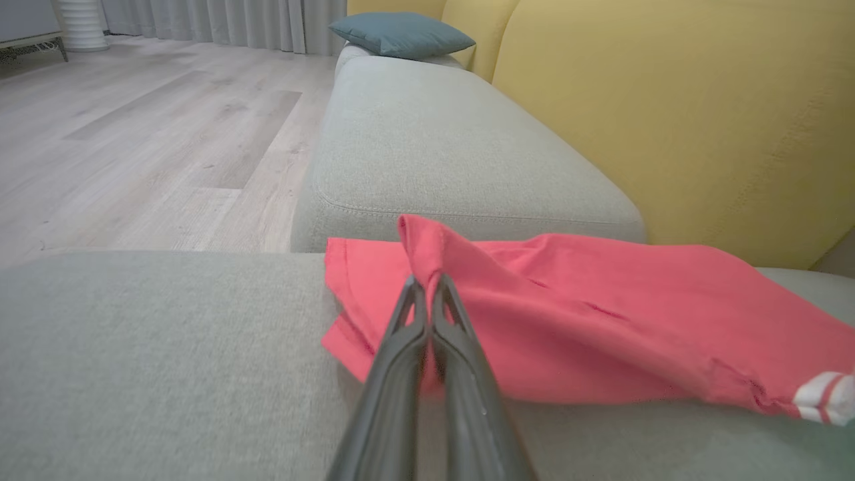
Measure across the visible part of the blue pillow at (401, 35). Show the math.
Actual size ≈ 55.7 cm
Edge pixels: (339, 35), (466, 35)
Size in pixels = 466 - 339 = 127 px
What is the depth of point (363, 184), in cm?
44.6
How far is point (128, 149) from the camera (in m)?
1.122
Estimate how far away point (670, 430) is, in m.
0.185
